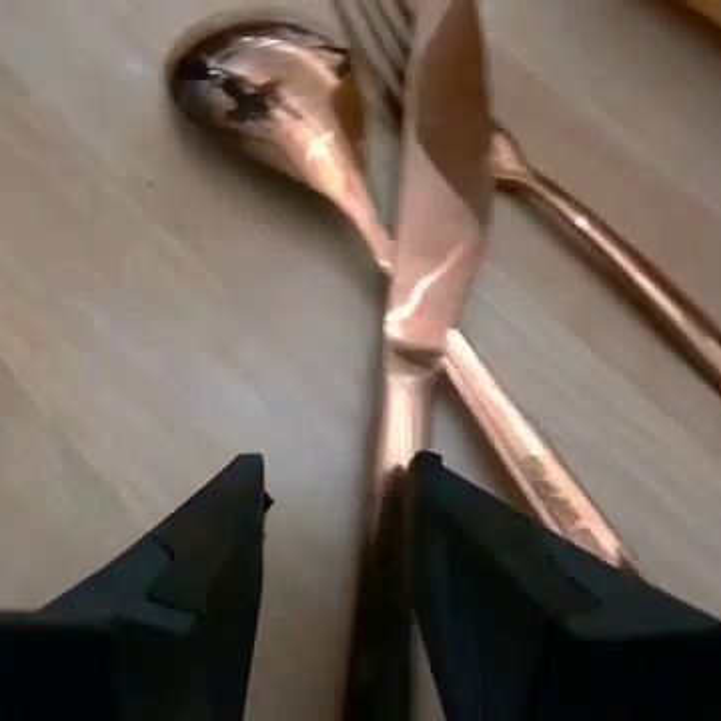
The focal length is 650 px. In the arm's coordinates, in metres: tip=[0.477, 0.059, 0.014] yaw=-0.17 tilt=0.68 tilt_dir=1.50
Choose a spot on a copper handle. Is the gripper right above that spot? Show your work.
Copper handle: at (391, 503)
Where the gripper would land: (334, 490)
Offset right in the image ≈ 0.011 m
Offset up in the image ≈ -0.003 m
Image right, in the arm's axes = (cos(yaw), sin(yaw)) = (cos(-0.17), sin(-0.17)) = (0.986, -0.169)
Image up, in the arm's axes = (-sin(yaw), cos(yaw)) = (0.169, 0.986)
Move = offset right · image right + offset up · image up = 0.011 · (0.986, -0.169) + (-0.003) · (0.169, 0.986) = (0.010, -0.005) m
New position = tip + move = (0.477, 0.059) + (0.010, -0.005) = (0.487, 0.054) m
Length of the move = √(0.010² + (-0.005)²) = 0.011 m
Lined up (within 0.02 m)? 0.011 < 0.02, so yes
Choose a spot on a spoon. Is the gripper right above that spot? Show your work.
Spoon: at (257, 85)
Where the gripper would land: (334, 490)
Offset right in the image ≈ -0.015 m
Offset up in the image ≈ 0.090 m
Image right, in the arm's axes = (cos(yaw), sin(yaw)) = (cos(-0.17), sin(-0.17)) = (0.986, -0.169)
Image up, in the arm's axes = (-sin(yaw), cos(yaw)) = (0.169, 0.986)
Move = offset right · image right + offset up · image up = -0.015 · (0.986, -0.169) + 0.090 · (0.169, 0.986) = (0.000, 0.091) m
New position = tip + move = (0.477, 0.059) + (0.000, 0.091) = (0.477, 0.150) m
Length of the move = √(0.000² + 0.091²) = 0.091 m
Lined up (within 0.02 m)? 0.091 ≥ 0.02, so no
